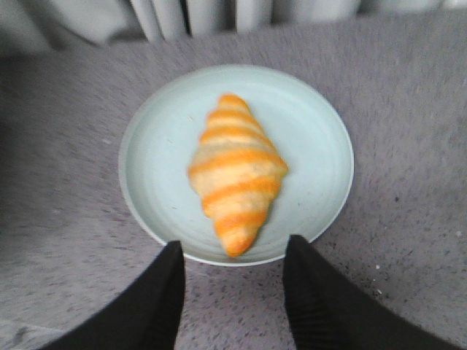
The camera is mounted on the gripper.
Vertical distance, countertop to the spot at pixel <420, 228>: 0 mm
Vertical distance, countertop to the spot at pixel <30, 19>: 34 mm
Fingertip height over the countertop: 183 mm
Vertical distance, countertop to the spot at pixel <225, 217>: 36 mm
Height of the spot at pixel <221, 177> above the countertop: 46 mm
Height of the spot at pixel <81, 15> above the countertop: 29 mm
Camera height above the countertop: 301 mm
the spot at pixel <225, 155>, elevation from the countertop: 48 mm
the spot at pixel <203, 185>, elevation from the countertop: 36 mm
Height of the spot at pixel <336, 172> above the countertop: 21 mm
